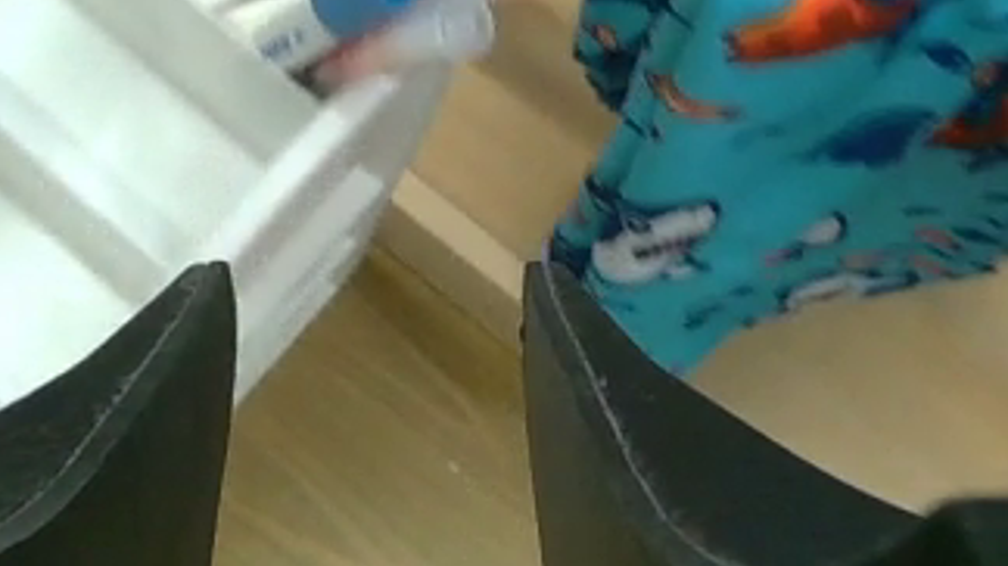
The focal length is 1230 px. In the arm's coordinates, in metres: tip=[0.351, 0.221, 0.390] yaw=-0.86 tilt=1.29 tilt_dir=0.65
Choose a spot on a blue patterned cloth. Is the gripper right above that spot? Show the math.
Blue patterned cloth: pixel (947, 32)
Going straight down, the gripper lands at: (235, 555)
Error right in the image ≈ 0.150 m
Error up in the image ≈ 0.095 m
Image right, in the arm's axes = (cos(yaw), sin(yaw)) = (cos(-0.86), sin(-0.86)) = (0.652, -0.758)
Image up, in the arm's axes = (-sin(yaw), cos(yaw)) = (0.758, 0.652)
Move = error right · image right + error up · image up = 0.150 · (0.652, -0.758) + 0.095 · (0.758, 0.652) = (0.170, -0.052) m
New position = tip + move = (0.351, 0.221) + (0.170, -0.052) = (0.521, 0.169) m
Distance to move = √(0.170² + (-0.052)²) = 0.178 m
Lined up (within 0.02 m)? 0.178 ≥ 0.02, so no
